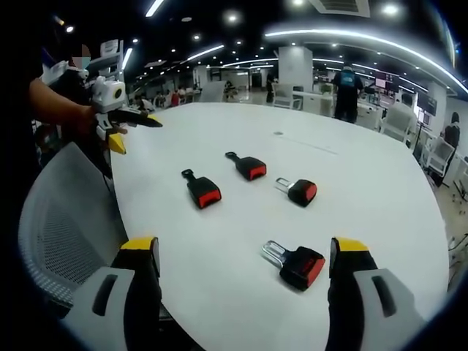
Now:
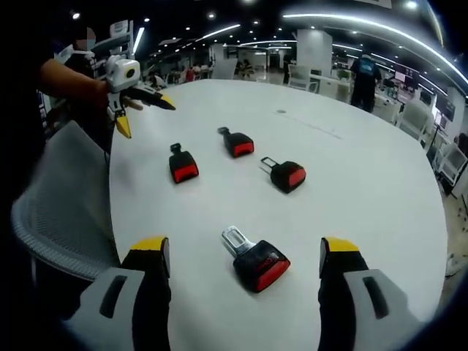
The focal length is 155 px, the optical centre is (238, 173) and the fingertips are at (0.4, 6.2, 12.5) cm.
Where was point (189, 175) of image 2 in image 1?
[212, 199]
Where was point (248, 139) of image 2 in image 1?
[261, 162]
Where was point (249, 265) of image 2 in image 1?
[295, 268]
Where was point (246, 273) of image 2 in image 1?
[294, 275]
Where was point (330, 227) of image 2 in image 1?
[347, 231]
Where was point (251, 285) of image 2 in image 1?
[298, 285]
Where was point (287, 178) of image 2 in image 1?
[304, 194]
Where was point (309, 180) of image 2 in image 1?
[320, 194]
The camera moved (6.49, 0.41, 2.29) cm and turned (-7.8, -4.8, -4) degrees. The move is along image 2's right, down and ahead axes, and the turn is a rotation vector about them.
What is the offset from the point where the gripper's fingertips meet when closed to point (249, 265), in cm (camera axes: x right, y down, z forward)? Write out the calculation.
In image 1: (295, 268)
Lens distortion: too large to triangulate
Estimated depth ≈ 14.1 cm
Right of the camera ≈ 1.0 cm
Down from the camera ≈ 9.5 cm
Offset = (right, down, depth) − fingertips = (1.0, 9.5, 14.1) − (0.4, 6.2, 12.5) = (0.6, 3.3, 1.6) cm
Between the fingers? no
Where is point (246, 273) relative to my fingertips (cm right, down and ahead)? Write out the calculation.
In image 1: (294, 275)
Lens distortion: too large to triangulate
Estimated depth ≈ 13.7 cm
Right of the camera ≈ 0.7 cm
Down from the camera ≈ 10.3 cm
Offset = (right, down, depth) − fingertips = (0.7, 10.3, 13.7) − (0.4, 6.2, 12.5) = (0.3, 4.1, 1.2) cm
Between the fingers? no
